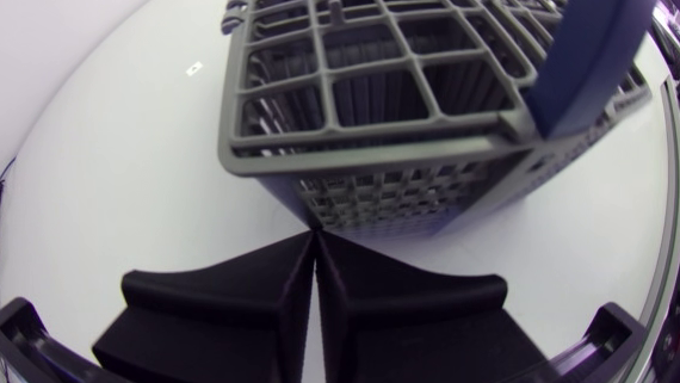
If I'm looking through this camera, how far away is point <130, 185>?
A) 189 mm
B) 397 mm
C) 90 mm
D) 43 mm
A)
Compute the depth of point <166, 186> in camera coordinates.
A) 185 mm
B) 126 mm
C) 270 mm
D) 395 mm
A)
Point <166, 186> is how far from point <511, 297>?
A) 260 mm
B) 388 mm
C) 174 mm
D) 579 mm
A)
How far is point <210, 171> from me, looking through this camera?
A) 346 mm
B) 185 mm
B)
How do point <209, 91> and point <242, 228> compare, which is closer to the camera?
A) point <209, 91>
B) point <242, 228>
B)
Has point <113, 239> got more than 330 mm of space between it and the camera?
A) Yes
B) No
B)
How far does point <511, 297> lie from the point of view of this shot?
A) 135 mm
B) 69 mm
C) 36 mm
A)
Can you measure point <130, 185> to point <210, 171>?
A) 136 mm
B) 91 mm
B)
